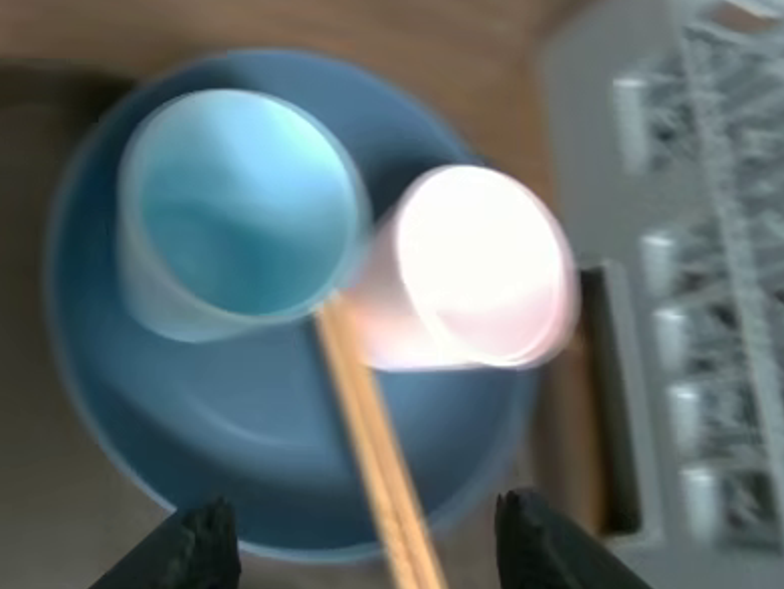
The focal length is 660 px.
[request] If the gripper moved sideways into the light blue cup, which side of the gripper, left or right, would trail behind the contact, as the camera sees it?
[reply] right
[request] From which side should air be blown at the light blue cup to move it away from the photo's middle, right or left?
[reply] right
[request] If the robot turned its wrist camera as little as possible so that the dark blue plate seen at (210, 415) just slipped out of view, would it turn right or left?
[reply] right
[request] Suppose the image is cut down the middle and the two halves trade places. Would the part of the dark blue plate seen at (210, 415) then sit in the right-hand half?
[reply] yes
